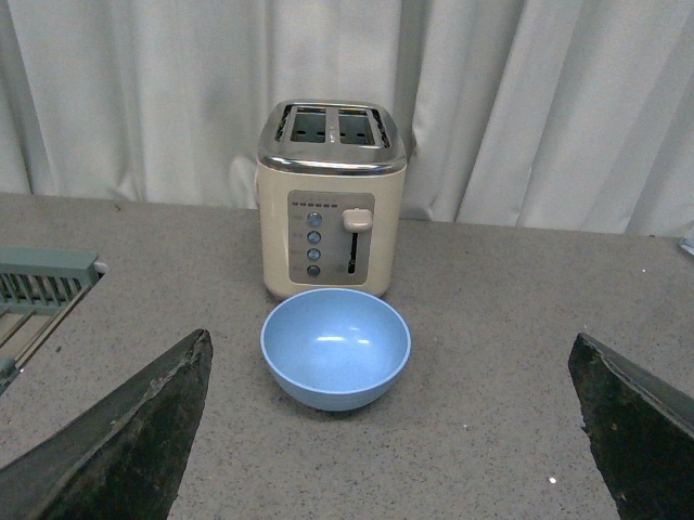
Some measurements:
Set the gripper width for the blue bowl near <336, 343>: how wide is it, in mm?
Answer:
130mm
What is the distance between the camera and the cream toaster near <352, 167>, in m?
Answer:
0.408m
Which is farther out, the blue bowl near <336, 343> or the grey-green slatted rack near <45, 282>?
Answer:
the grey-green slatted rack
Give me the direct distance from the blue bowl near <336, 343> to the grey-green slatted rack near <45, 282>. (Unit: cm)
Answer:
41.5cm
